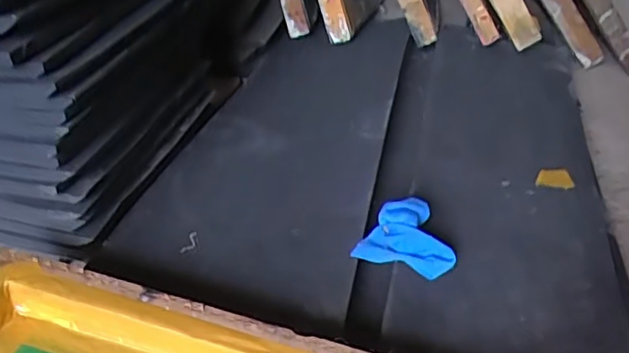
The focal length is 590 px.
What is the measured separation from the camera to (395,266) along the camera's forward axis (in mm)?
540

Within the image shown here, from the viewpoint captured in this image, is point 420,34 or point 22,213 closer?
point 22,213

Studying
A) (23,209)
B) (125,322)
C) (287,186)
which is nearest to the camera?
(125,322)

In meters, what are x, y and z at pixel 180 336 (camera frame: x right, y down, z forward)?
(-0.099, 0.118, 0.434)

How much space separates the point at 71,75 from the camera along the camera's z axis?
0.47 meters

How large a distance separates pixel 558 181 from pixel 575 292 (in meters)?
0.18

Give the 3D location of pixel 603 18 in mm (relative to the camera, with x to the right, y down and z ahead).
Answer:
(460, -251, 937)

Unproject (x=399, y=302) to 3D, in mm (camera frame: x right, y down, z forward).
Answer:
(73, 108, 505)

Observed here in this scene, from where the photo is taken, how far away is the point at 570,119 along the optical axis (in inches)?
32.75

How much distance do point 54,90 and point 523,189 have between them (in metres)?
0.48

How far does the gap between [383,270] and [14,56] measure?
35.9cm

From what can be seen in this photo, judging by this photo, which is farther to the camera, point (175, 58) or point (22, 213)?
point (175, 58)

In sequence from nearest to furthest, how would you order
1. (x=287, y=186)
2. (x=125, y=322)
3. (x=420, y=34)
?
1. (x=125, y=322)
2. (x=287, y=186)
3. (x=420, y=34)

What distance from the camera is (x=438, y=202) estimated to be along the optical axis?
0.61 meters

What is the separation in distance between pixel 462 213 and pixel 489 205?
1.48 inches

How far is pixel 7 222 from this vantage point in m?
0.56

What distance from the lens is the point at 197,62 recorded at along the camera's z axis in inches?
27.81

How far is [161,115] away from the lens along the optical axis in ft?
2.10

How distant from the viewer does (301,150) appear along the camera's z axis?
0.69 meters

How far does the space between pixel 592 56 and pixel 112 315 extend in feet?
2.94

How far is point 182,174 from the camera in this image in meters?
0.65

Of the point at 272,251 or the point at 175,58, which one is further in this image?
the point at 175,58

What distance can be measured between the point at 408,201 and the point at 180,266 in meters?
0.22
